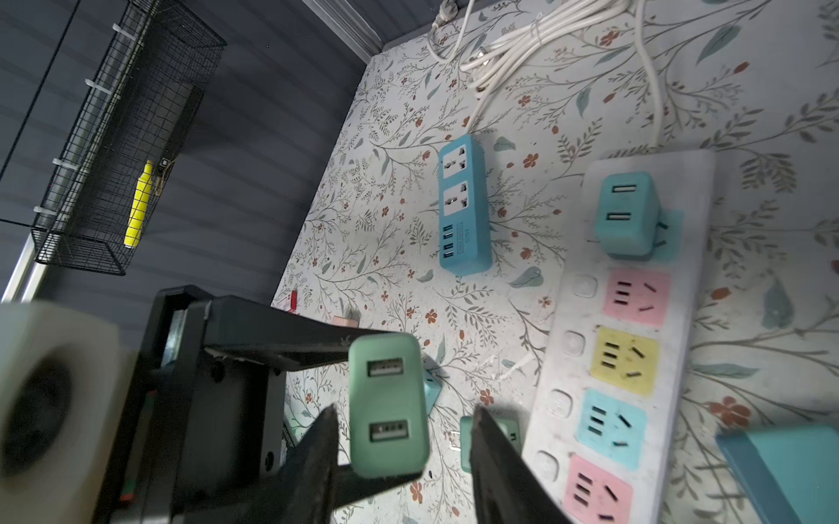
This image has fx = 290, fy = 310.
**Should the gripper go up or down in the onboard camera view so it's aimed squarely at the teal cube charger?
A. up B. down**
A

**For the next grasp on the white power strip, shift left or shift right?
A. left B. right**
B

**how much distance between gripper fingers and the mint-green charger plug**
6mm

